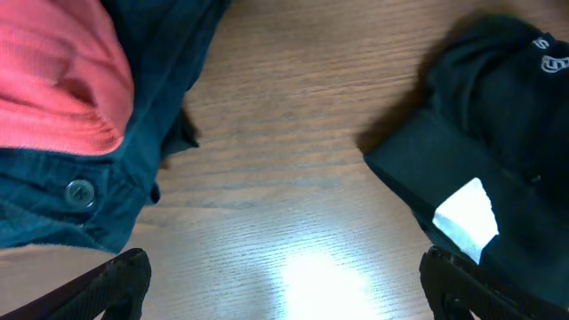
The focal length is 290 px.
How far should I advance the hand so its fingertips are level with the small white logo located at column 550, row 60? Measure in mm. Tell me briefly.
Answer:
Roughly 172 mm.
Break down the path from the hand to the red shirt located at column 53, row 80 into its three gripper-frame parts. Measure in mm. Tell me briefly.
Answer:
Looks like 101 mm to the left, 49 mm up and 56 mm forward.
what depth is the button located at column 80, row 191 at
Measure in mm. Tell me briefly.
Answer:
Around 170 mm.
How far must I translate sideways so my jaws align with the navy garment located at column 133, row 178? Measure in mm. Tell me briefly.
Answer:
Roughly 96 mm to the left.
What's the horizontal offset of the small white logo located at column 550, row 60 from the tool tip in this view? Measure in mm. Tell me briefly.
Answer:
213 mm to the right.
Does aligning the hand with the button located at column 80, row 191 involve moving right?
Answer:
No
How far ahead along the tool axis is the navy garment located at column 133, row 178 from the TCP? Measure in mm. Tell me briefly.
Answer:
About 88 mm, forward only.
